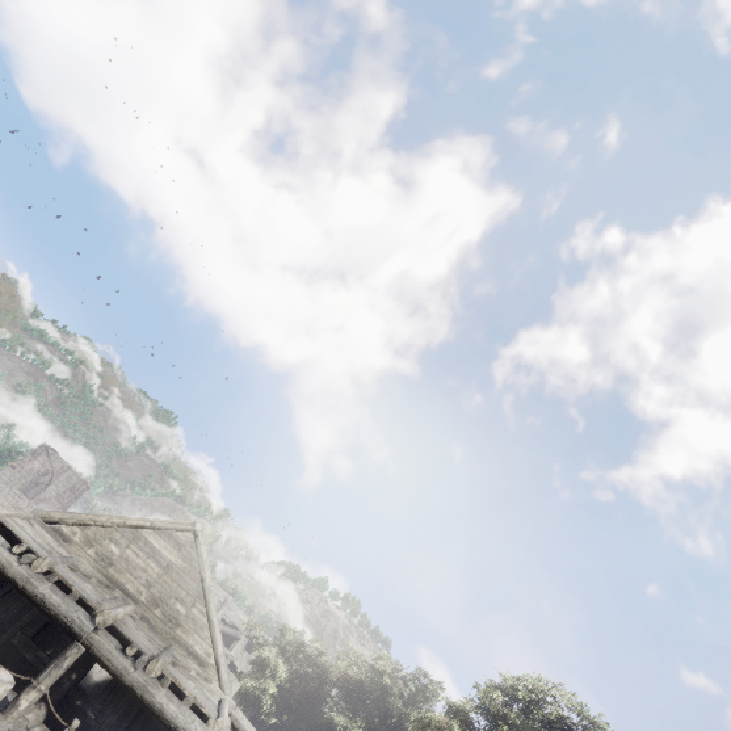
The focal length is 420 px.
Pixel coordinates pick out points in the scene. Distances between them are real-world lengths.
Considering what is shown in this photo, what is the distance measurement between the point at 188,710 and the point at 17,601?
6.13 meters

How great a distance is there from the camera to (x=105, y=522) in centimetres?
1372

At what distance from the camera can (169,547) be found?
46.1 feet

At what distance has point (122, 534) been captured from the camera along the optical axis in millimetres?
13794

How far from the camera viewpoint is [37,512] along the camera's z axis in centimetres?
1317

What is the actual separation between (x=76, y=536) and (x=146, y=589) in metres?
2.97

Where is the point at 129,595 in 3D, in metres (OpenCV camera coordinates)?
(-7.70, 7.51, 12.88)

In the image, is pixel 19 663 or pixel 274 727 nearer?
pixel 19 663

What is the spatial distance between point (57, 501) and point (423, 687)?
3528cm

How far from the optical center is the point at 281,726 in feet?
71.9

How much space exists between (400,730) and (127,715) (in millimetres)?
14874

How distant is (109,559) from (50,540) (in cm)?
187

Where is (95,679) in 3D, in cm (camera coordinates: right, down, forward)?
(-1462, 1700, 2108)

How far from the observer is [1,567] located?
404 inches

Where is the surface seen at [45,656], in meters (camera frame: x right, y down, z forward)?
(-8.99, 8.20, 10.92)

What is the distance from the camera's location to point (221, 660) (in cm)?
1270

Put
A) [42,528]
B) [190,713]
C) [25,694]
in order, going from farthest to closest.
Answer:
[42,528], [190,713], [25,694]

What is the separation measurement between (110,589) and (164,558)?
1884 mm

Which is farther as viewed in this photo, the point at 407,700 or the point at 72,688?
the point at 407,700

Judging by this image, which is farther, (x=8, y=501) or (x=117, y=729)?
(x=8, y=501)

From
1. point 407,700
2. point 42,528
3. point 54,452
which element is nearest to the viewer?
point 42,528

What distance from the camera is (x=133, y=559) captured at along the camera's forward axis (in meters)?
13.5

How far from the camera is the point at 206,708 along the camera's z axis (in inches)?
410
